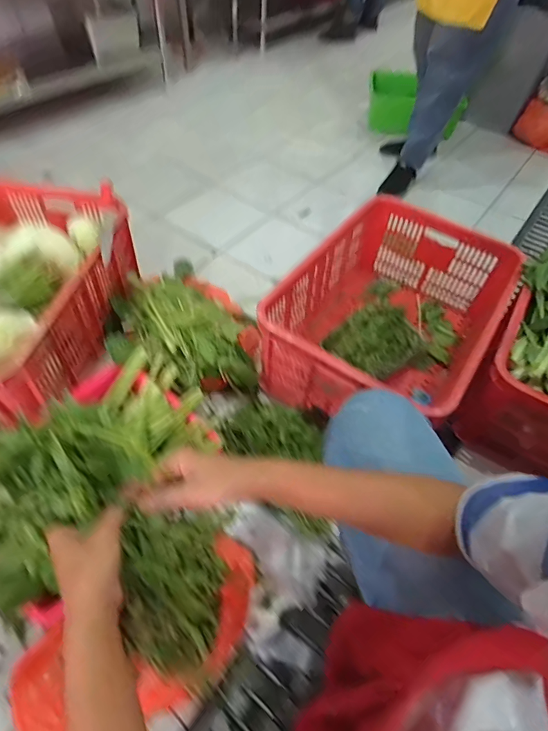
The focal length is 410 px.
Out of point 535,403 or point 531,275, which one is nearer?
point 535,403

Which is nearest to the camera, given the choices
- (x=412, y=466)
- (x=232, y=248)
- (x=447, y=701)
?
(x=447, y=701)

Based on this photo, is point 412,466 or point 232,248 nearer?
point 412,466

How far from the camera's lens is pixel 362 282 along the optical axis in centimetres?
125.2

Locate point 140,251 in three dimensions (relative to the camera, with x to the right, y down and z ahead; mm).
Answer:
(-492, -421, 1504)

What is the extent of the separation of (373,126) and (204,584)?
218.8 centimetres

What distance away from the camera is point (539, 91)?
1868 millimetres

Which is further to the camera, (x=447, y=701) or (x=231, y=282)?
(x=231, y=282)

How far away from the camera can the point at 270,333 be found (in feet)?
2.698

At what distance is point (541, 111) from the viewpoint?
1.879 metres

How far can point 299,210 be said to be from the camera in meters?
1.461

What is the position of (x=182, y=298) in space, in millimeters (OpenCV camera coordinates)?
(-234, -171, 1040)

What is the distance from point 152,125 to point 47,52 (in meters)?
0.579

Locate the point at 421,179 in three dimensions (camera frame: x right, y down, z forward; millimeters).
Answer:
(649, -820, 1796)

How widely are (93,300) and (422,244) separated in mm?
893

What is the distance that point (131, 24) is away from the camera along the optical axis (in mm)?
2013

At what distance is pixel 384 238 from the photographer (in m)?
1.232

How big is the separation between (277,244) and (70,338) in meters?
0.813

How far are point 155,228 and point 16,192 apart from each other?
0.486 meters

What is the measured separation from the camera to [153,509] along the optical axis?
38.2cm

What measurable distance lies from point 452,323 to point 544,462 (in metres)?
0.467

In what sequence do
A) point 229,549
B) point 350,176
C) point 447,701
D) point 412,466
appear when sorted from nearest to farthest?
point 447,701 → point 412,466 → point 229,549 → point 350,176

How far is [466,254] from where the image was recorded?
3.698 ft
